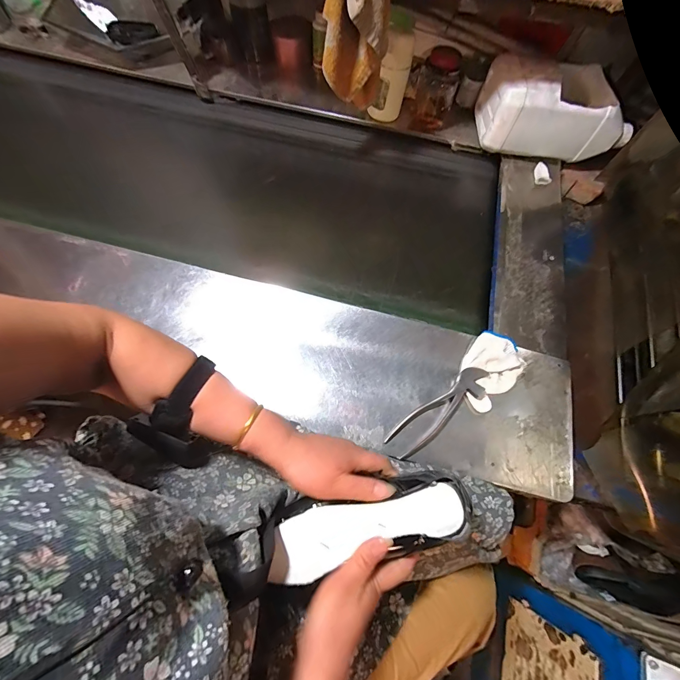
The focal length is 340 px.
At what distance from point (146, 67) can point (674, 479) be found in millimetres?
1425

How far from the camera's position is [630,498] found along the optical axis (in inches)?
21.72

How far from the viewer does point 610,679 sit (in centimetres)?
55.6

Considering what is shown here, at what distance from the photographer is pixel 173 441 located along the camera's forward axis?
1.198 feet

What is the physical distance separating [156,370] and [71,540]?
171 mm

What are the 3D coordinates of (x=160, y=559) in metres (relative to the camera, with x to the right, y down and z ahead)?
(-0.115, 0.140, 0.215)

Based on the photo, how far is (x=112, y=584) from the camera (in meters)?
0.174

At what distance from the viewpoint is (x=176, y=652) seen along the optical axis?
191mm

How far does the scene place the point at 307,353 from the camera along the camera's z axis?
54.1 cm

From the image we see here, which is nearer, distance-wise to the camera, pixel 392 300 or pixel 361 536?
pixel 361 536

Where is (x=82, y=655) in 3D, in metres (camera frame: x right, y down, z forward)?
(-0.118, 0.144, 0.153)

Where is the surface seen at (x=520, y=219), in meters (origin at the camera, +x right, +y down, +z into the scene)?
(0.368, -0.245, 0.686)

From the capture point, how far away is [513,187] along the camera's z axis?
724 mm

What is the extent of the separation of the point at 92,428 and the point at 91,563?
0.302m

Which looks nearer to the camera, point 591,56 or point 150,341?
point 150,341

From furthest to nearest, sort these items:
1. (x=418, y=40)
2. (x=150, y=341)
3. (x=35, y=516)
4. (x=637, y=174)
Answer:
1. (x=418, y=40)
2. (x=637, y=174)
3. (x=150, y=341)
4. (x=35, y=516)

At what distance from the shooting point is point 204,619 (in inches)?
8.52

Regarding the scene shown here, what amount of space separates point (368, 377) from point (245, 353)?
0.200 meters

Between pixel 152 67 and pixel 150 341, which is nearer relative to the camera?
pixel 150 341

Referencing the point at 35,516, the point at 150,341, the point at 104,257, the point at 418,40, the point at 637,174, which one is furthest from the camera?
the point at 418,40

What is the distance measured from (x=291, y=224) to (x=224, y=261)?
0.154m

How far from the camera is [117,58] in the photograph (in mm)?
794

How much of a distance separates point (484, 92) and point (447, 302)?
0.534 meters
